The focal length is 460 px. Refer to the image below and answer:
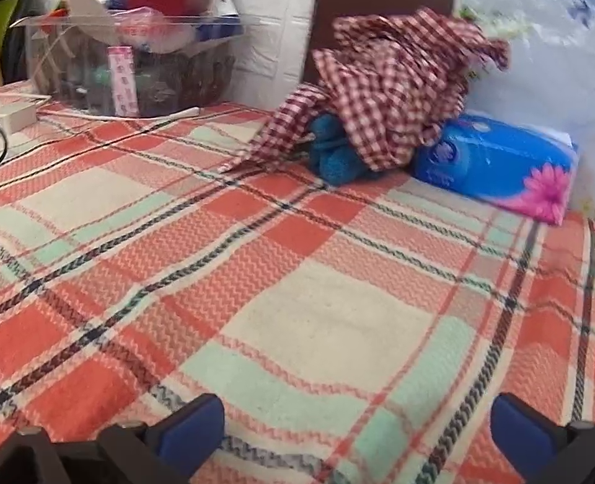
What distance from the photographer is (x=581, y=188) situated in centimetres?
38.3

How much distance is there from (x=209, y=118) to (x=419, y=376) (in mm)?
384

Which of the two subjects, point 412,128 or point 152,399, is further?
point 412,128

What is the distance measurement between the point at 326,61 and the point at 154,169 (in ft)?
0.49

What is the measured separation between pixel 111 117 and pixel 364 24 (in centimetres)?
27.0

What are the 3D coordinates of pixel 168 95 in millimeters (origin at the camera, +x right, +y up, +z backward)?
(-145, 162, -482)

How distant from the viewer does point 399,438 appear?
14.3 centimetres

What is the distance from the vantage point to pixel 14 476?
0.07 m

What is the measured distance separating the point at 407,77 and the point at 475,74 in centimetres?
13.7

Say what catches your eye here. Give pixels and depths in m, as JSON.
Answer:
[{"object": "cloth", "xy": [306, 261], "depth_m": 0.244}]

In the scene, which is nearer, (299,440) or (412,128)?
(299,440)

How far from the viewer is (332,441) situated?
5.36 inches

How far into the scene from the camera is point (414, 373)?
174 millimetres

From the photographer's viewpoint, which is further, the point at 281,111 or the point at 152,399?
the point at 281,111

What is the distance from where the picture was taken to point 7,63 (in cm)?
74.4

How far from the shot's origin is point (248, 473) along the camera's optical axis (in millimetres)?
130

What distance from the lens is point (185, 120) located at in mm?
458

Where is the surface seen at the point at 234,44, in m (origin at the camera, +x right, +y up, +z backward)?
(-0.082, 0.244, -0.534)
